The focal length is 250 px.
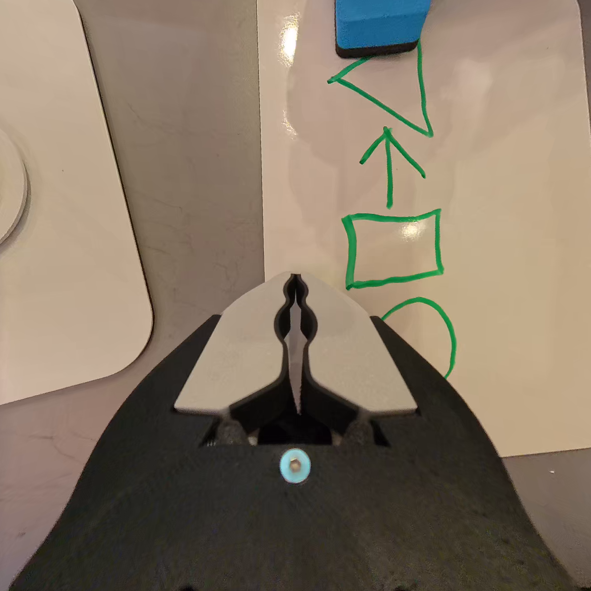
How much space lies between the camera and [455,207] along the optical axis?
0.526 ft

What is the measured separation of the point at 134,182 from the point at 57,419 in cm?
13.4

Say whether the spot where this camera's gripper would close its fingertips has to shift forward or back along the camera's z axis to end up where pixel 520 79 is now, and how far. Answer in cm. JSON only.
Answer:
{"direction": "forward", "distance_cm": 2.7}

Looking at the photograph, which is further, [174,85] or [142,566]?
[174,85]

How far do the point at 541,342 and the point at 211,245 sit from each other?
8.61 inches

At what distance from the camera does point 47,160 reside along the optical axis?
13.3 centimetres

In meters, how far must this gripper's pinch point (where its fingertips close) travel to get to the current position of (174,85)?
0.133

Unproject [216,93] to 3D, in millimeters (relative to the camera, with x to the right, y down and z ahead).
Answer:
(-47, -120, 148)

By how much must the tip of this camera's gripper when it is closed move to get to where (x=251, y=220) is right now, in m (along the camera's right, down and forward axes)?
(-0.027, -0.034, 0.004)

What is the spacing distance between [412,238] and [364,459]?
14.0 cm

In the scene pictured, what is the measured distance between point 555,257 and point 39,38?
1.099ft

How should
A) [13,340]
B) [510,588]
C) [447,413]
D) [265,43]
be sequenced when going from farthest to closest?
1. [265,43]
2. [13,340]
3. [447,413]
4. [510,588]

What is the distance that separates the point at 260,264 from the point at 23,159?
5.33 inches

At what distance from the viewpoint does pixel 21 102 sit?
0.133 m

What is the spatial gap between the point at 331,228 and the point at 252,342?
96 mm

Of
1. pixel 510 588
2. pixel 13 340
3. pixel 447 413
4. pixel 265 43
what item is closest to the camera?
pixel 510 588

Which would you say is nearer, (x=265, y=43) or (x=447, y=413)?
(x=447, y=413)

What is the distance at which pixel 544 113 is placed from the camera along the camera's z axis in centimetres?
17.0

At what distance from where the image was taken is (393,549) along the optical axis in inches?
1.54

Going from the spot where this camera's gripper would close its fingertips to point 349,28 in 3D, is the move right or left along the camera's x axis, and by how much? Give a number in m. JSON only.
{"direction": "right", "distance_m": 0.029}

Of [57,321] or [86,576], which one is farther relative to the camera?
[57,321]

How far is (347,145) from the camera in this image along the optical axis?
0.155m

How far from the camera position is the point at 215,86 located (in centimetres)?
14.8

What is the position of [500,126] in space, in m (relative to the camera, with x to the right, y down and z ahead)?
(0.137, -0.113, 0.166)

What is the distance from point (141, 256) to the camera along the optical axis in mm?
139

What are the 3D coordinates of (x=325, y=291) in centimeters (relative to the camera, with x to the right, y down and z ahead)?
(1.3, -0.2, 10.8)

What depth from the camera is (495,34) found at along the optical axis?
0.169m
